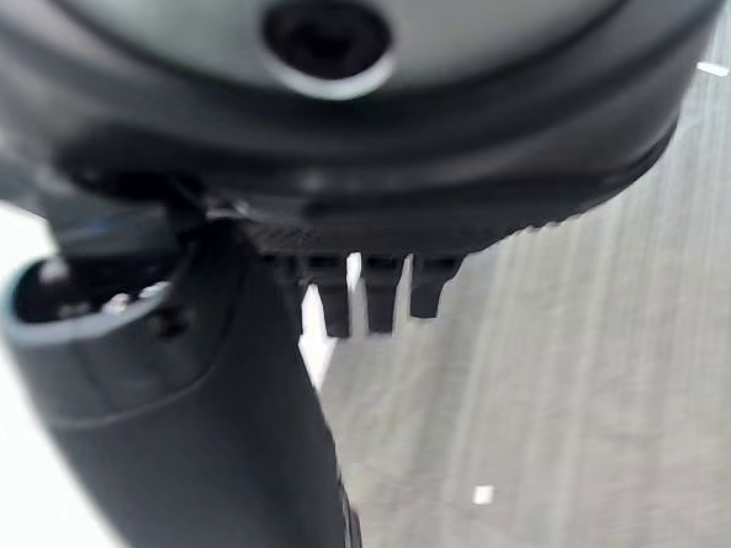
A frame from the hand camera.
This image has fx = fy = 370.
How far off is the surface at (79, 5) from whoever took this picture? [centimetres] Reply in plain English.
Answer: Depth: 4.1 centimeters.
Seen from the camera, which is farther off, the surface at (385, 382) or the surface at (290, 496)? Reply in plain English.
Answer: The surface at (385, 382) is the more distant one.
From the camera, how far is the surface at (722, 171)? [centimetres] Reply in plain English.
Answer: Maybe 57.5 centimeters.
